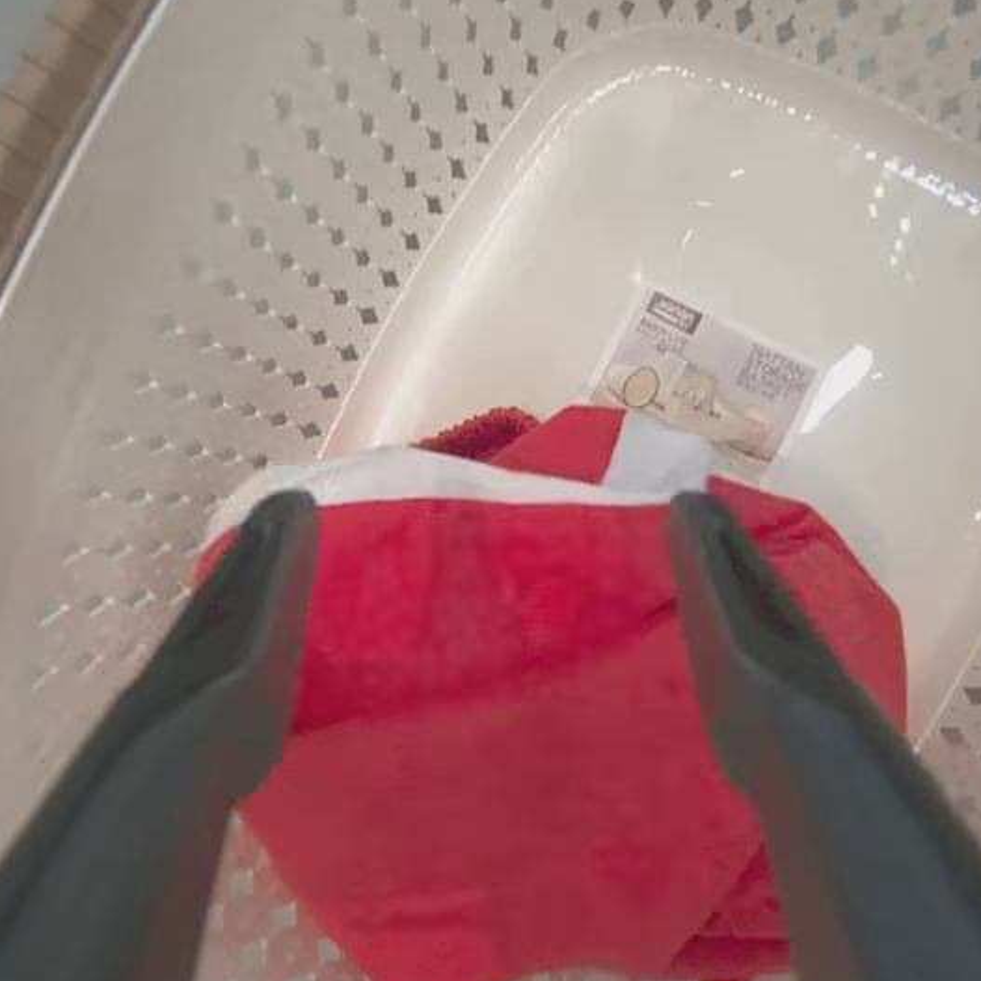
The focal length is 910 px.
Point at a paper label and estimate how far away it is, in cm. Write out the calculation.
Location: (708, 376)
Opposite edges: (615, 341), (789, 422)
Size in the image = sqrt((789 - 615)^2 + (422 - 341)^2) = 192 px
True size ≈ 5.7 cm
Depth = focal length * true size / size in the image = 910 * 5.7 / 192 = 27.0 cm
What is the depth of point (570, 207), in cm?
27.5
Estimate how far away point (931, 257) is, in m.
0.265
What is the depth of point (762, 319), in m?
0.272
